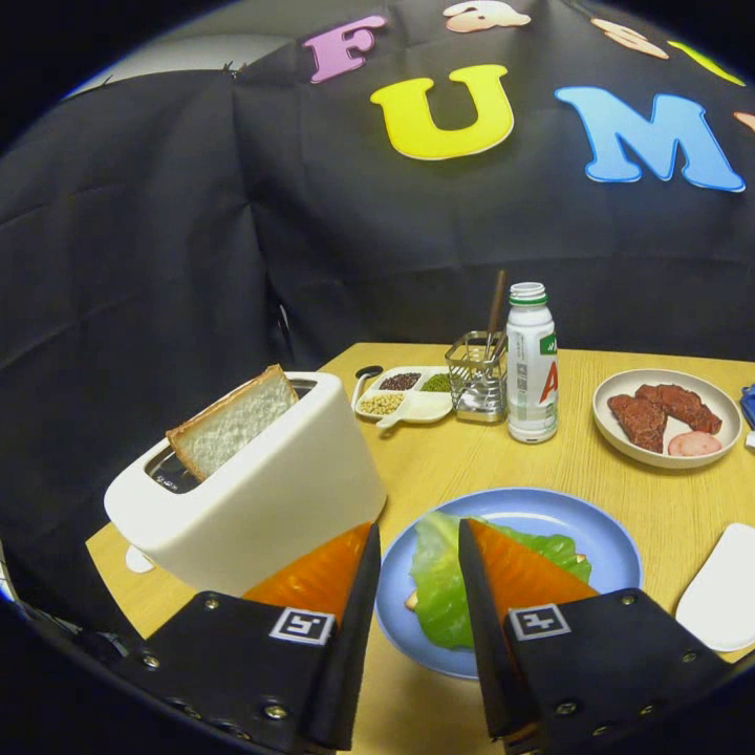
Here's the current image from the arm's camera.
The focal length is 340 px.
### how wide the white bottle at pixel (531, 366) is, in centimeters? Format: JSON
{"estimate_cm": 5.7}

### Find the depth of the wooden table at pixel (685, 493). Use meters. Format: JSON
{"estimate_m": 0.249}

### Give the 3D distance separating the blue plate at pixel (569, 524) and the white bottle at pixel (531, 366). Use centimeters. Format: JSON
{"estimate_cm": 18.9}

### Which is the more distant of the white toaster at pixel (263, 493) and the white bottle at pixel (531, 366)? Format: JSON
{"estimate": "white bottle"}

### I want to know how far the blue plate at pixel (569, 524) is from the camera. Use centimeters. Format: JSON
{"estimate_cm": 25.1}

